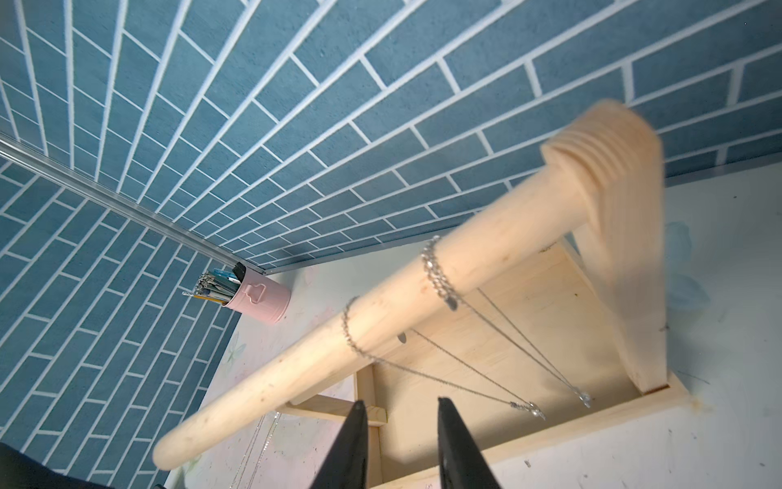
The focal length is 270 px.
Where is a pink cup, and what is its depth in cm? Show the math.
Location: (262, 298)
Opposite edges: (239, 288), (284, 311)
Span in the image = √((284 − 239)² + (311 − 288)²) = 51 px
True span ≈ 11.3 cm
Distance = focal length × true span ÷ span in the image = 270 × 11.3 ÷ 51 = 59.8 cm
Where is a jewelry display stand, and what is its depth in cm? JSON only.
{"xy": [607, 172], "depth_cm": 6.5}
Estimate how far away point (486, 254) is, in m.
0.081
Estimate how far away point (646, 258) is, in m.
0.086
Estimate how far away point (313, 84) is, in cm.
30.3
